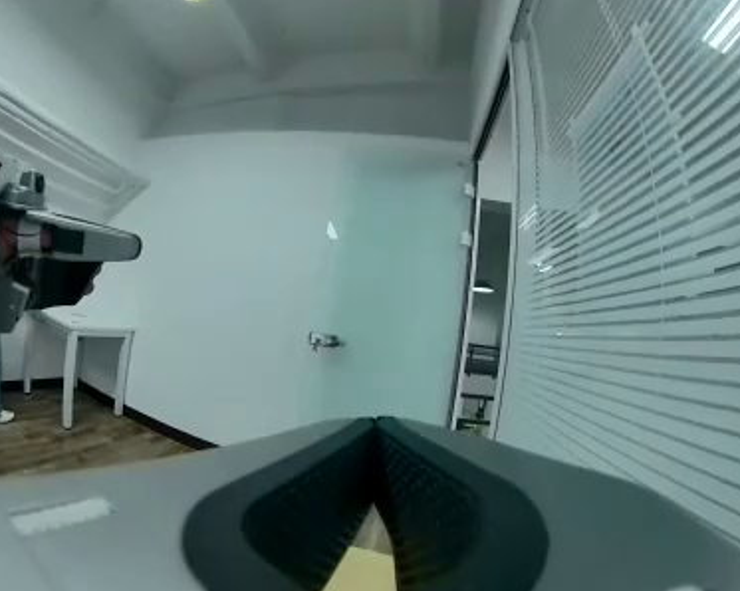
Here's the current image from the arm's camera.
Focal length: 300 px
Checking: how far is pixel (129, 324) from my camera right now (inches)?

82.6 in

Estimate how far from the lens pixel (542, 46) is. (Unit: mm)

674 mm

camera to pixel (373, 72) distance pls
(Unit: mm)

2116 mm

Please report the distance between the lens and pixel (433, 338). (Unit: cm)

173.9 cm

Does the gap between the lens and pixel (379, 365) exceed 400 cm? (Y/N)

N

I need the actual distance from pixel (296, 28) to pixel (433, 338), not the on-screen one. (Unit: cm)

269.7 cm

